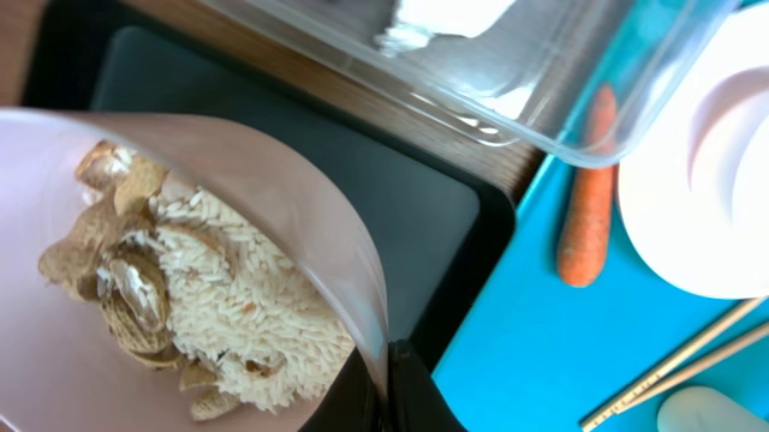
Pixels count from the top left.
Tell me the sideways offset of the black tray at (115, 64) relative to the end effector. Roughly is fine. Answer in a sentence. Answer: Laterally, the black tray at (115, 64) lies away from the gripper tips by 16 centimetres left.
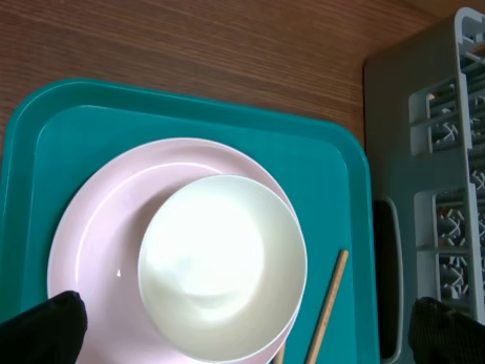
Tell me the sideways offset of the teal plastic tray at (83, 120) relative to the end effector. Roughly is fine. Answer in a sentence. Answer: Laterally, the teal plastic tray at (83, 120) lies away from the gripper tips by 12 centimetres left.
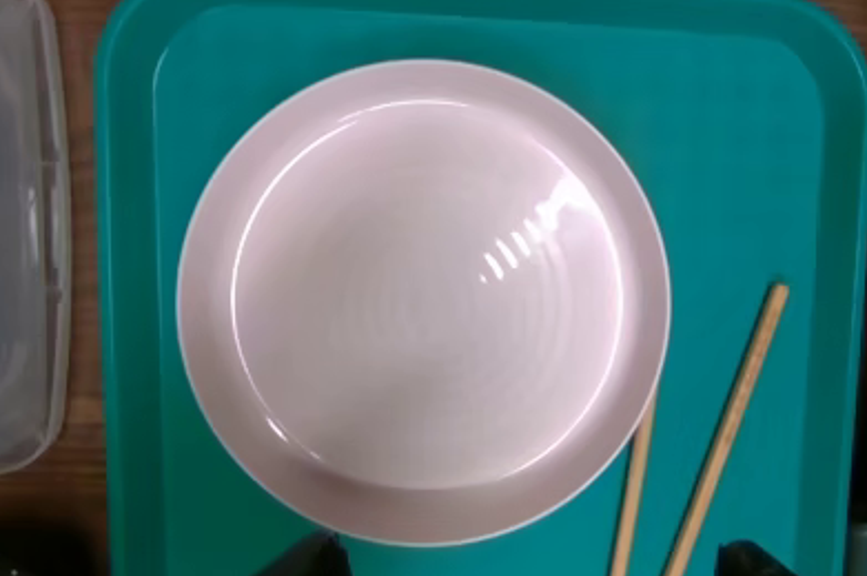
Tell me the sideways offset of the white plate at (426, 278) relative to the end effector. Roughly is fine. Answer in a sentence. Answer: Laterally, the white plate at (426, 278) lies away from the gripper tips by 4 centimetres left.
